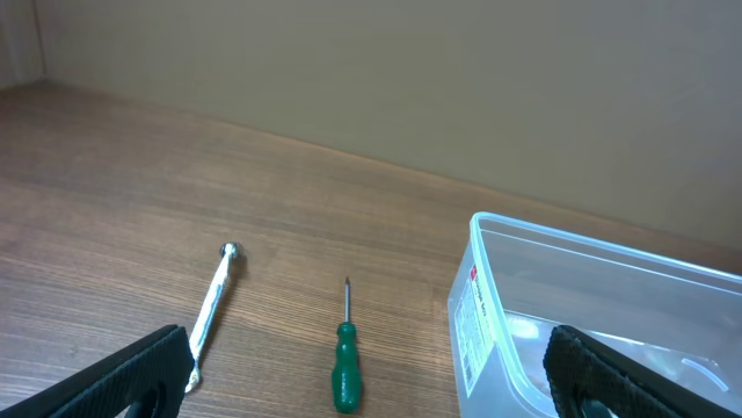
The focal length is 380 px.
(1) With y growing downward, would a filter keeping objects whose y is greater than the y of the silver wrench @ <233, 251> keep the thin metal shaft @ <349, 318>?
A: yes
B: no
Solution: A: yes
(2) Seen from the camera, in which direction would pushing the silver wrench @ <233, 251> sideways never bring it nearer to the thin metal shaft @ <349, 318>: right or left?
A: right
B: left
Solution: B: left
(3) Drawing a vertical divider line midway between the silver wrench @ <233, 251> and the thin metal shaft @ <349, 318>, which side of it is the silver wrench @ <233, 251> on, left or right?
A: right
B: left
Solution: B: left
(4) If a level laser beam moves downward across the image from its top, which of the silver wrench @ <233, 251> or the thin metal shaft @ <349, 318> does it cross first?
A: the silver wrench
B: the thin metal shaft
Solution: A: the silver wrench
